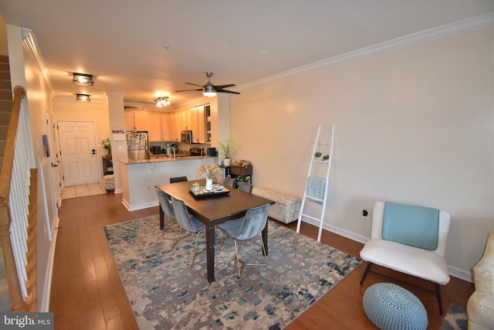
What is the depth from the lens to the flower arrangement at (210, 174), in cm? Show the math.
Edge pixels: (197, 168), (223, 175)
True size across the line of sight ≈ 40.5 cm
Apparent size = √((223 − 197)² + (175 − 168)²) = 27 px
Focal length ≈ 220 px
Distance = focal length × true size ÷ apparent size = 220 × 40.5 ÷ 27 = 330.0 cm
